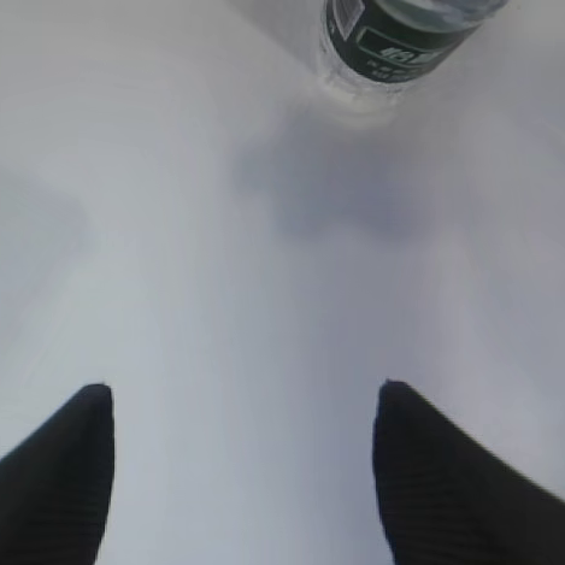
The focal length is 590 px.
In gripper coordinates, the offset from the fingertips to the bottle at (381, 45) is 5.2cm to the right, 7.1cm up and 13.3cm forward.
